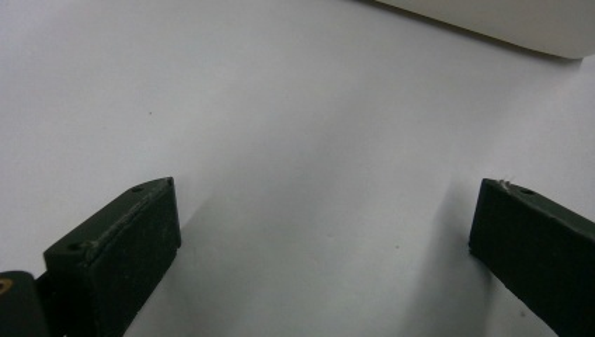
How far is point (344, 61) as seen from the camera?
12.8cm

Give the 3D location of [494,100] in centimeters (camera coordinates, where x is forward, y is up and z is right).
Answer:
(11.5, 2.6, 7.5)

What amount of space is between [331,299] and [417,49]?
10.8 cm

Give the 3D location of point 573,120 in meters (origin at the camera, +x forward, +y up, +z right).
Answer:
(0.110, 0.018, 0.100)

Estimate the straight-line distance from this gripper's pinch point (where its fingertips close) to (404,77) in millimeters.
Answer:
56

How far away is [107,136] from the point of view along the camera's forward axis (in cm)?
11.0

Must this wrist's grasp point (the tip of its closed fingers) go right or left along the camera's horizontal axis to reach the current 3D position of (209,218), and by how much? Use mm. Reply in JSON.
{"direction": "left", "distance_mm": 37}

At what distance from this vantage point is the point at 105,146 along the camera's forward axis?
4.24 inches

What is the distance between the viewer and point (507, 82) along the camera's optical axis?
120mm

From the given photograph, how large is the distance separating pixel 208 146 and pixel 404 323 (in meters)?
0.082

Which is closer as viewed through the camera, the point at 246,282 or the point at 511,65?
the point at 246,282

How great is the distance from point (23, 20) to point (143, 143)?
0.104 m

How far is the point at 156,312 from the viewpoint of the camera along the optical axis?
85 millimetres

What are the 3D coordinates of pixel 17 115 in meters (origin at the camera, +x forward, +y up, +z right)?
(0.116, 0.020, -0.107)

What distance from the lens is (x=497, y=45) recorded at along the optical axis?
13.1 centimetres

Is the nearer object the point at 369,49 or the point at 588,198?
the point at 588,198

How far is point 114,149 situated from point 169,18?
0.244ft

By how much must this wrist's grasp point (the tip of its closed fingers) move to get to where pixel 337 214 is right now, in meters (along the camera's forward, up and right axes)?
(-0.018, -0.007, 0.003)

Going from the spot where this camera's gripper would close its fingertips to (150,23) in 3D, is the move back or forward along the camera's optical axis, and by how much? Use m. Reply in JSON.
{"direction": "forward", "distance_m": 0.029}

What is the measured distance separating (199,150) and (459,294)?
3.63 inches

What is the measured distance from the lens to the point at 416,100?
11.6 centimetres

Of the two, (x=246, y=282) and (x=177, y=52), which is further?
(x=177, y=52)

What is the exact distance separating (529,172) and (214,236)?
10.4cm

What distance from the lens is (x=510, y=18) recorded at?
12.5 centimetres

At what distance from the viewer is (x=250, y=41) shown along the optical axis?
13.5 cm
